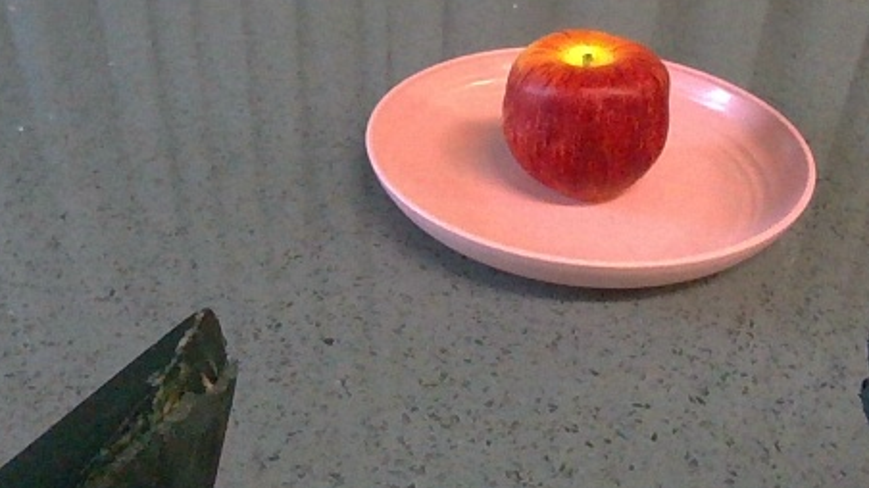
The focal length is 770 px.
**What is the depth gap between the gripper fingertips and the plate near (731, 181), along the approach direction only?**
21.9 cm.

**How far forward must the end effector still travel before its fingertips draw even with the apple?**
19.8 cm.

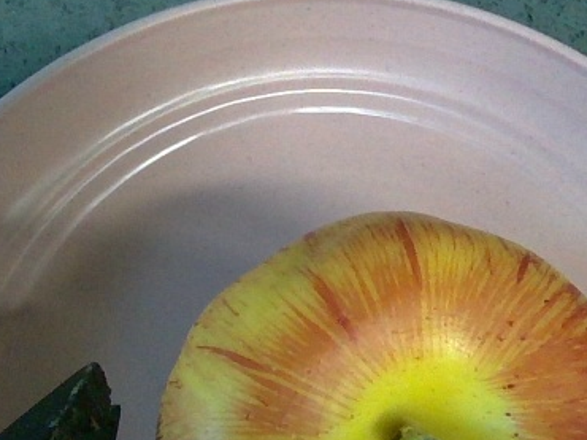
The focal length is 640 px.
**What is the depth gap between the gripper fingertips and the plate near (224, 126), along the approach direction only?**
6.8 cm.

